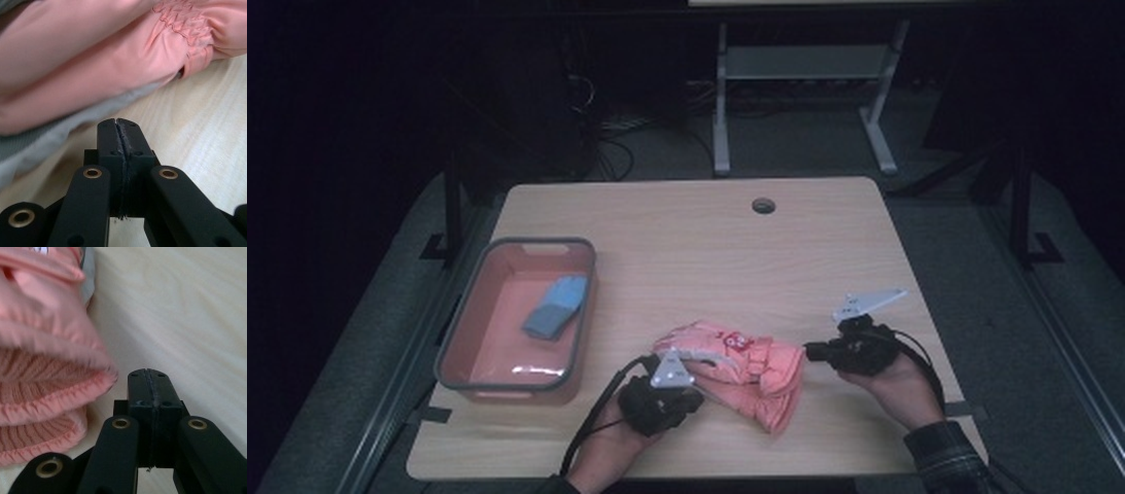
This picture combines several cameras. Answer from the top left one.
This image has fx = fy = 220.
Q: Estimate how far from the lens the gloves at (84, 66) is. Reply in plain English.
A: I'd estimate 10.2 cm.
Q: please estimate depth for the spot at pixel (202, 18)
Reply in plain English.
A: The camera is 12.4 cm from the spot at pixel (202, 18).
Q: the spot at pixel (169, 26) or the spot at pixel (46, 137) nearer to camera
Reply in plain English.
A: The spot at pixel (46, 137) is nearer.
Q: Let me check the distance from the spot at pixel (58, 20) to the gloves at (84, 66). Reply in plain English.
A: I get 2.7 cm.
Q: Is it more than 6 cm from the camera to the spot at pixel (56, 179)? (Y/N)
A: Y
